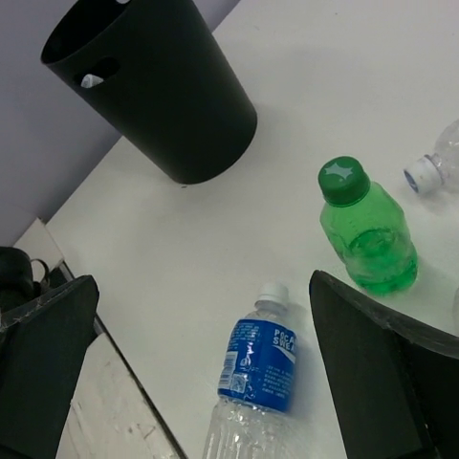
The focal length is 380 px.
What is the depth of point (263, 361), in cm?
32.0
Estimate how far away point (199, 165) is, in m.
0.54
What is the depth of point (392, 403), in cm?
8.0
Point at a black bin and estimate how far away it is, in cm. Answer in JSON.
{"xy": [172, 95], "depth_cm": 44.9}
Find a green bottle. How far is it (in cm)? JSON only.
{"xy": [361, 219], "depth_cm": 25.7}
